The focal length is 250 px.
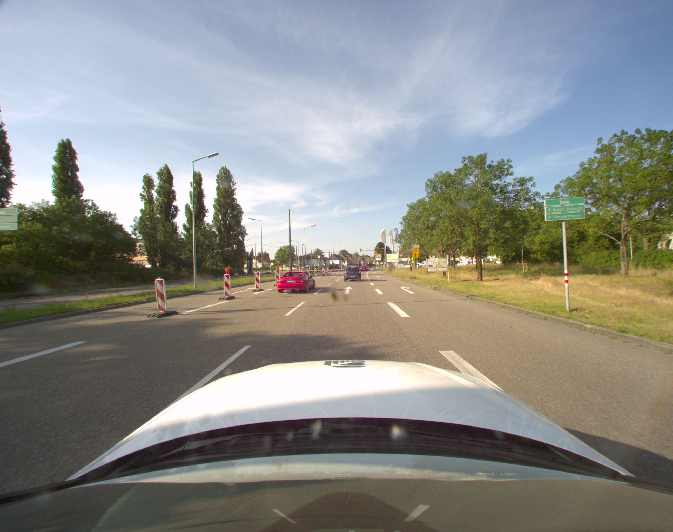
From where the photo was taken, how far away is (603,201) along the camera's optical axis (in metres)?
15.4

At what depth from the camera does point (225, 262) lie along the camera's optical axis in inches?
2769

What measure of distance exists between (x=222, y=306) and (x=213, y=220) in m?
68.9

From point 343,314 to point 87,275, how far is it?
35.5 meters

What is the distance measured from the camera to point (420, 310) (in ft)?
27.1

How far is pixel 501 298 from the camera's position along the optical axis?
10322 mm

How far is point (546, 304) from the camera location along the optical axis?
328 inches

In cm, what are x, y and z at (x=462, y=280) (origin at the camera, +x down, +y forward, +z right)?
(136, 2188, 1052)

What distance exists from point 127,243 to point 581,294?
4550 cm

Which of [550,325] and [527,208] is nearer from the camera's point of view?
[550,325]

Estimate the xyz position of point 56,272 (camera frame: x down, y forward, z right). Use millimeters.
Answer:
(853, 26453, -29907)

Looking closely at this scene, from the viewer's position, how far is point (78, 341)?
5433 millimetres

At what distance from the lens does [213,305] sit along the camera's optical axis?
33.3 feet

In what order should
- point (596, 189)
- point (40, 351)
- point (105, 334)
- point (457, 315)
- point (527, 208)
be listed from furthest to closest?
point (527, 208) > point (596, 189) > point (457, 315) > point (105, 334) > point (40, 351)

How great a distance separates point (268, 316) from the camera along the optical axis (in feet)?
25.8

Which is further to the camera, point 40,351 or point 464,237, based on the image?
point 464,237

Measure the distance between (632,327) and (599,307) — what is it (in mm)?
2421

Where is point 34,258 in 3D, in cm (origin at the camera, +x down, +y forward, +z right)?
(-66, 2598, -3163)

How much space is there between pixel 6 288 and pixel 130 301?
23.8m

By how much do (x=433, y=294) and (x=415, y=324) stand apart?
23.4ft

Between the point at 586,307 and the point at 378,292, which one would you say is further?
the point at 378,292

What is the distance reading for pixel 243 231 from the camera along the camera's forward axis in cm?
7445

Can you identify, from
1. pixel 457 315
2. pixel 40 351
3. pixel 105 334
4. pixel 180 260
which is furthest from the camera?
pixel 180 260
